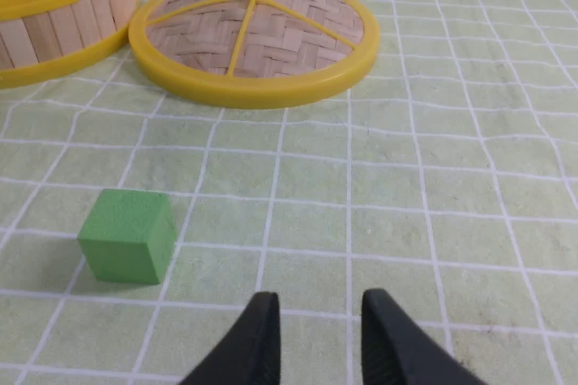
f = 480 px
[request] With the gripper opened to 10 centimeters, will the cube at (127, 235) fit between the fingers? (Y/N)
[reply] Y
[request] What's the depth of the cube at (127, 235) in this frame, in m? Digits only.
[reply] 0.233
